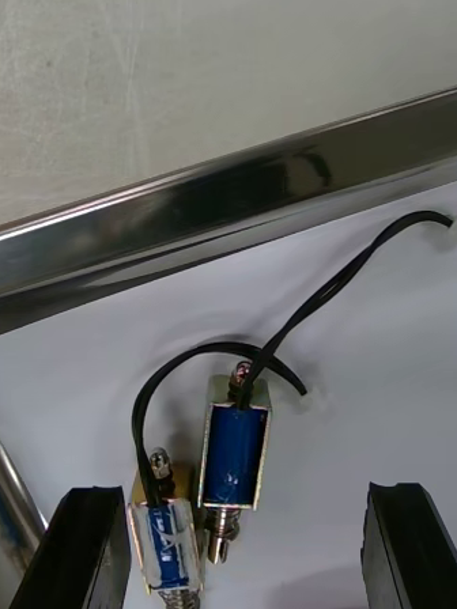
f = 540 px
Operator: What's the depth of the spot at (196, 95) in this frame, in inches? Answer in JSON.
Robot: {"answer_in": 4.7}
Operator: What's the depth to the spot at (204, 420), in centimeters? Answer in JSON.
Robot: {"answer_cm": 14.4}
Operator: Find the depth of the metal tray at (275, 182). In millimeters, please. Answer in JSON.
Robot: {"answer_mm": 95}
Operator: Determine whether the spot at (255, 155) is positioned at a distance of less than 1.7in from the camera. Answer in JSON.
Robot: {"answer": false}
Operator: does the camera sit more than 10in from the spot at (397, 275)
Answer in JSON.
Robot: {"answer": false}
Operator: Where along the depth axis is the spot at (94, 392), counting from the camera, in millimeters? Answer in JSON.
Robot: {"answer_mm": 140}
